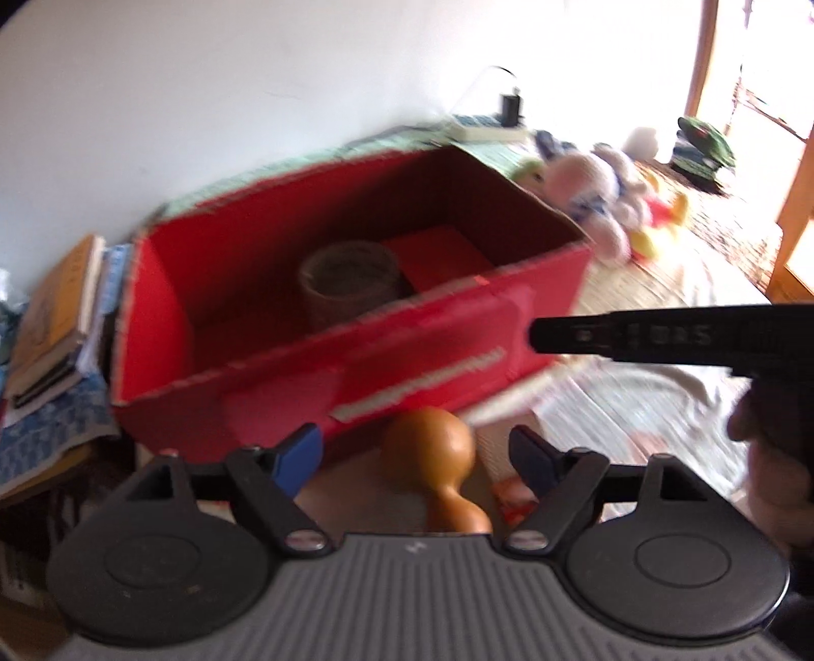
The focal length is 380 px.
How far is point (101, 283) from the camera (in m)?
0.417
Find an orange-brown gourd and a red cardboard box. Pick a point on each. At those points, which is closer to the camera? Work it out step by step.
Orange-brown gourd: at (428, 448), depth ~ 21.6 cm
Red cardboard box: at (191, 320), depth ~ 33.3 cm
Compare the depths: 21.6 < 33.3
Answer: orange-brown gourd
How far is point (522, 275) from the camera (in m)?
0.208
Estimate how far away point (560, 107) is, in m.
0.842
